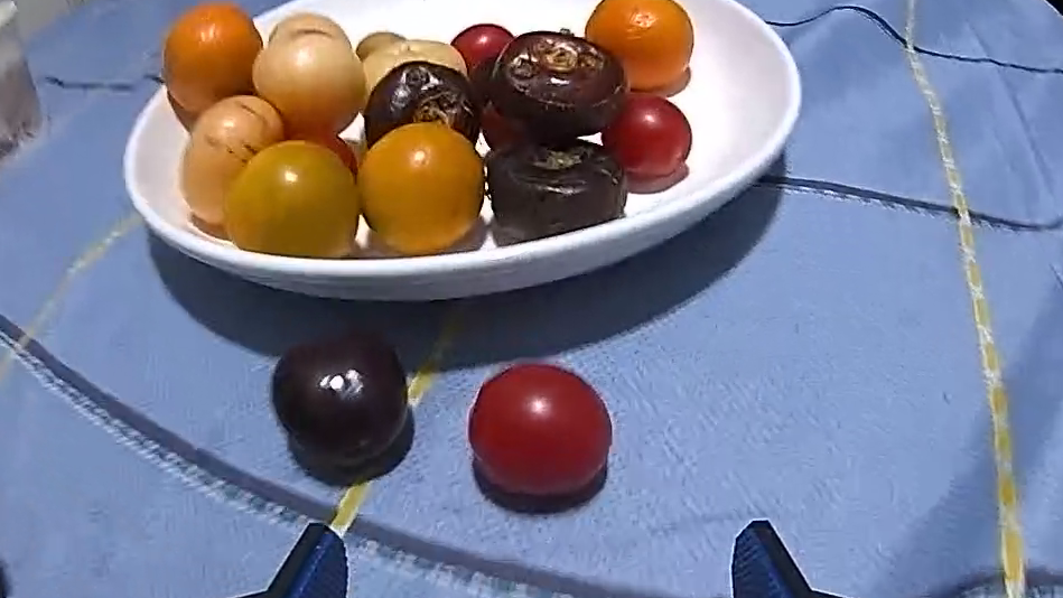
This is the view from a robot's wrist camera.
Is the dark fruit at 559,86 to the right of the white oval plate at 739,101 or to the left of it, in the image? left
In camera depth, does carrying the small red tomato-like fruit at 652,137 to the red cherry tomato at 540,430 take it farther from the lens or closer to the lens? closer
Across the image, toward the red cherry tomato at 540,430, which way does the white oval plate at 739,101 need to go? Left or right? left
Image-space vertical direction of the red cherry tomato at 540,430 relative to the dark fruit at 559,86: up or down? down
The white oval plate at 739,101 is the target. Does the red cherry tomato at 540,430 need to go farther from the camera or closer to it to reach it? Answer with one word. farther
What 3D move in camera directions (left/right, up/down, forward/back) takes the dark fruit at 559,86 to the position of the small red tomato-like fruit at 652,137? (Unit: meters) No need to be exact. right by 0.03; down by 0.01; forward by 0.02
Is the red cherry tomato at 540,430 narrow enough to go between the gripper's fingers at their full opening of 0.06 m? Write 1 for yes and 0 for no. 1
